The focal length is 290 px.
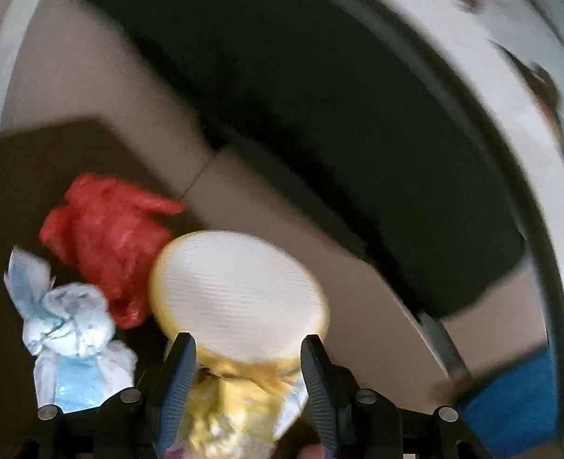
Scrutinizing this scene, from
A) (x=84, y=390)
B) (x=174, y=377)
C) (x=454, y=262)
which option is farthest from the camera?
(x=454, y=262)

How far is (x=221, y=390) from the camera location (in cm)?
12.8

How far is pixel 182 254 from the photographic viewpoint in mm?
164

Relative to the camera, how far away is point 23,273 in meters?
0.124

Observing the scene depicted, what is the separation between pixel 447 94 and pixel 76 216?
313 mm

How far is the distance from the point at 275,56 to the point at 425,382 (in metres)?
0.417

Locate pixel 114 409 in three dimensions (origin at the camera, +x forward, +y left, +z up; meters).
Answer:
(0.057, 0.045, -0.049)

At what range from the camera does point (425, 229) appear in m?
0.240

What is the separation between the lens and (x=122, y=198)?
167 mm

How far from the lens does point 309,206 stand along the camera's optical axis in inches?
10.53

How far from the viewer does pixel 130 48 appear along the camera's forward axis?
263 mm

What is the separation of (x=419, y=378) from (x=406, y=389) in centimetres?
2.8

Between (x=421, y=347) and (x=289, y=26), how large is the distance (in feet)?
1.205

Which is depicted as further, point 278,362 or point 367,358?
point 367,358

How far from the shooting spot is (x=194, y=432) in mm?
124

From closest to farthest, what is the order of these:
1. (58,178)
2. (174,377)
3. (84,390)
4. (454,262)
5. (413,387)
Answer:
(174,377) < (84,390) < (58,178) < (454,262) < (413,387)

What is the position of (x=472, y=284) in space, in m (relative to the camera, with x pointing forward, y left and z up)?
(0.246, -0.199, -0.049)

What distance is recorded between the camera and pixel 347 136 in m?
0.226

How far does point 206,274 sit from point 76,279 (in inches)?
4.06

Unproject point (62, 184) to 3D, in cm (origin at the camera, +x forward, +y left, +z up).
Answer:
(20.0, 19.2, 4.7)

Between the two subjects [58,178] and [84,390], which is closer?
[84,390]

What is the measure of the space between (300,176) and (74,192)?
7.35 inches

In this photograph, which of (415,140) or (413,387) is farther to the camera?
(413,387)
